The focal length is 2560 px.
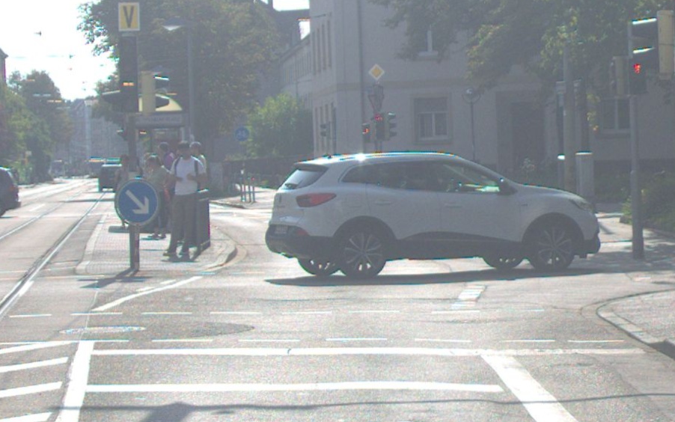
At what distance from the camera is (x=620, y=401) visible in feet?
54.7

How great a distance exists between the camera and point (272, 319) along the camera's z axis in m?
24.5

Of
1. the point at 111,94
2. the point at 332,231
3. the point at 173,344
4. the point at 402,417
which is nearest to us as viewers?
the point at 402,417

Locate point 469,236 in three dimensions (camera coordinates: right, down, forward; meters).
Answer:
(1.72, 0.32, 33.24)

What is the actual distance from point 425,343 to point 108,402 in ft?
17.3

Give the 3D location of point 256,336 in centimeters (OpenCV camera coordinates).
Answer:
(-71, 109, 2241)

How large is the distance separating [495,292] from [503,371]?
34.3ft

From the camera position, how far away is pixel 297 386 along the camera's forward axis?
17.6 m

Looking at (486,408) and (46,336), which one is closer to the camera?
(486,408)

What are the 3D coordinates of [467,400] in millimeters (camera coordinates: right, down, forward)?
(842, 1221, 16596)

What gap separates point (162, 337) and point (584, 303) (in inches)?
244

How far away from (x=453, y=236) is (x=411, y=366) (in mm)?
14149

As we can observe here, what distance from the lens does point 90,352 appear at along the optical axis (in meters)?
20.5

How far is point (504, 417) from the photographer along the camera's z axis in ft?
51.2

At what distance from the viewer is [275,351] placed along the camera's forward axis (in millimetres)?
20526

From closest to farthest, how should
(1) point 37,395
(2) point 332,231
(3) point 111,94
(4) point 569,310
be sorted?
(1) point 37,395 → (4) point 569,310 → (2) point 332,231 → (3) point 111,94

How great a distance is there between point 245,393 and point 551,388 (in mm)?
2145

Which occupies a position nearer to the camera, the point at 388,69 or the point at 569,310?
the point at 569,310

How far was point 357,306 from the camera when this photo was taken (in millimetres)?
26759

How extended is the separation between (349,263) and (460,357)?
12.9 meters

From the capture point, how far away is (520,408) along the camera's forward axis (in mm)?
16229

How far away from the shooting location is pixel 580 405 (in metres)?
16.4

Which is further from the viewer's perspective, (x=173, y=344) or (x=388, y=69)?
(x=388, y=69)
